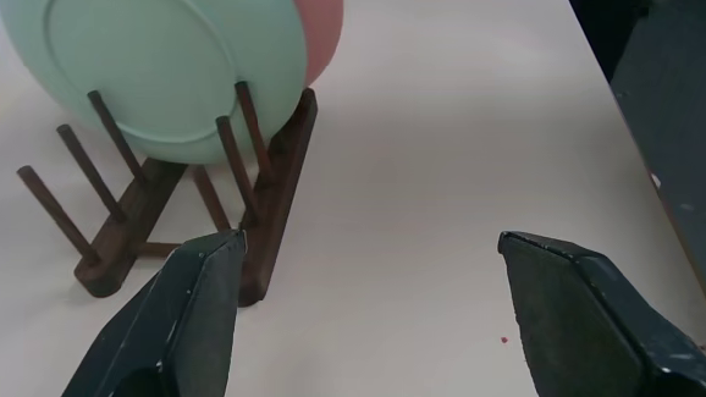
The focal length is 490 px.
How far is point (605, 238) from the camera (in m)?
0.272
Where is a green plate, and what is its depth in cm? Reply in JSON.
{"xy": [153, 7], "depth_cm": 24.1}
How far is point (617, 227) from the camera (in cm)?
27.7
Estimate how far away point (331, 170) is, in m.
0.341
